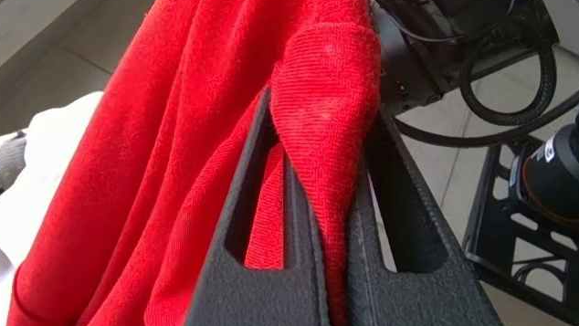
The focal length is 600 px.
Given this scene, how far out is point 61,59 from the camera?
3.856 feet

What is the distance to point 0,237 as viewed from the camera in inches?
24.08

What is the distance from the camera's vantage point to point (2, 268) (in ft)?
2.027

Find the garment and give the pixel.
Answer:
(227, 55)

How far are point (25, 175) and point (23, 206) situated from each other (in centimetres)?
3.7

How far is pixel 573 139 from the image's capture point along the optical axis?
629 mm

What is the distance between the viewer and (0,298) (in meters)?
0.601

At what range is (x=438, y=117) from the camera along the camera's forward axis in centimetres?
142.3

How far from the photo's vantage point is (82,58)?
3.904 feet

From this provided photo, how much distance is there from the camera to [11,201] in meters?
0.629

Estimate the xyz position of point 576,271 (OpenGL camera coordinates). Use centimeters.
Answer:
(31.1, -11.7, -66.5)

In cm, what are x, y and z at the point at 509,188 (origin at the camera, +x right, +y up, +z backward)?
(24.9, -2.8, -68.9)
